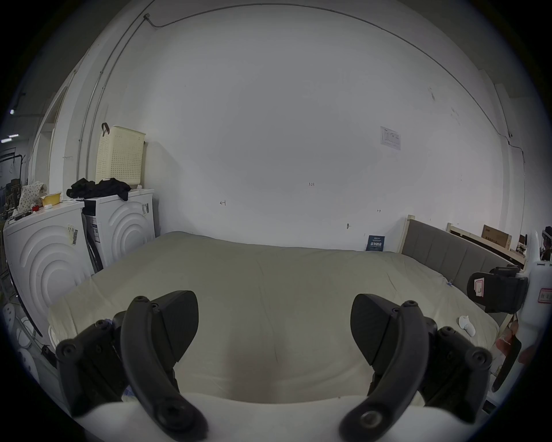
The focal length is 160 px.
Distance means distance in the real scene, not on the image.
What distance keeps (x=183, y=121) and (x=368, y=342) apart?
1.55 m

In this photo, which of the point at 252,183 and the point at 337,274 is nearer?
the point at 337,274

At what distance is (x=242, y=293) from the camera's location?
609 mm

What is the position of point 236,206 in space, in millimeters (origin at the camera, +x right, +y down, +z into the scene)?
(-298, -116, 1188)

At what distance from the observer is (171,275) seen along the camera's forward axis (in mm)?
625

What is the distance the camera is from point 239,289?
0.63m

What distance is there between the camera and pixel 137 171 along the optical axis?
3.264ft

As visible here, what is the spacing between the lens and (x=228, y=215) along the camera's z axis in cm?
120.4

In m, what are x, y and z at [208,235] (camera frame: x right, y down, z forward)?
(-0.552, 0.112, 1.240)

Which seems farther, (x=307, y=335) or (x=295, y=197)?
(x=295, y=197)

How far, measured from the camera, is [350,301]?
58.9 centimetres

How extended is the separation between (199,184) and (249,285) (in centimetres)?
89.2

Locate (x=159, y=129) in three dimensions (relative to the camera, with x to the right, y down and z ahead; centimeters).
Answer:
(-103.2, -81.1, 104.9)

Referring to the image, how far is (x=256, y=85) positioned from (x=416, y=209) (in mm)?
1760

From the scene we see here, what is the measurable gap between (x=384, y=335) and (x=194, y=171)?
136.3cm

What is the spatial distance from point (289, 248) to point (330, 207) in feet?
1.43

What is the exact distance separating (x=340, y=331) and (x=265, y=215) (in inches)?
35.95

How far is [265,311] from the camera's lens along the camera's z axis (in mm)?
520

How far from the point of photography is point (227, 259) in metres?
0.87

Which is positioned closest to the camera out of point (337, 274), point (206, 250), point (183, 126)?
point (337, 274)

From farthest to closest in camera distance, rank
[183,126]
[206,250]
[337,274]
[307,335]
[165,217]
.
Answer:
1. [165,217]
2. [183,126]
3. [206,250]
4. [337,274]
5. [307,335]

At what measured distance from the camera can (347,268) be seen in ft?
2.90

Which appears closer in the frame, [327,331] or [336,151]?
[327,331]
